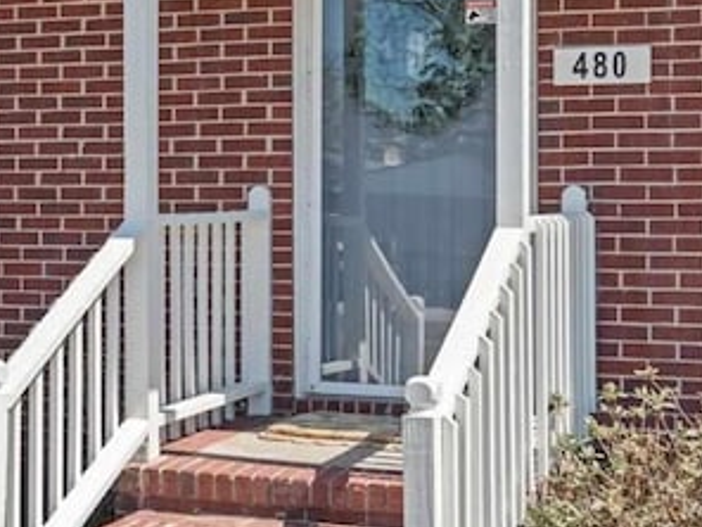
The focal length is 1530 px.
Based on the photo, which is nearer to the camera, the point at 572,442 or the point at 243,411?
the point at 572,442

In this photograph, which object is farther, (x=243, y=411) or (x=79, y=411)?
(x=243, y=411)

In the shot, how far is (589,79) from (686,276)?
90 cm

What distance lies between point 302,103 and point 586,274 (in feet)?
5.00

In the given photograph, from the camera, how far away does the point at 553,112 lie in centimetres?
637

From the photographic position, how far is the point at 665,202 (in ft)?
20.5

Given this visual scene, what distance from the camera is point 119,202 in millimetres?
7071

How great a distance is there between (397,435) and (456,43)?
5.73ft

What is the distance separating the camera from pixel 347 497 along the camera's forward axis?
5.52m

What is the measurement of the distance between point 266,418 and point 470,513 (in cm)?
216

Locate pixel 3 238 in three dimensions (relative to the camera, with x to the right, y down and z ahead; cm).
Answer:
(-167, -12, 730)

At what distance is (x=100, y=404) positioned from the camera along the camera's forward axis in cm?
578

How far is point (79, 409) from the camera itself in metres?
5.61

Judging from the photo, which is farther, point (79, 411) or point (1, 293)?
point (1, 293)

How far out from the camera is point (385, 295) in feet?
22.5

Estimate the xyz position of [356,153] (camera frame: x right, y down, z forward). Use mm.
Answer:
(27, -497, 6869)

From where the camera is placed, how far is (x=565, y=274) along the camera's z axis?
5.83m

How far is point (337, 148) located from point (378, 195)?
0.28 meters

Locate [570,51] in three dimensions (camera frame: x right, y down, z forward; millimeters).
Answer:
(913, -884, 6343)

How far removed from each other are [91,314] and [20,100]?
198 centimetres

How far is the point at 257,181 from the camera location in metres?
6.82
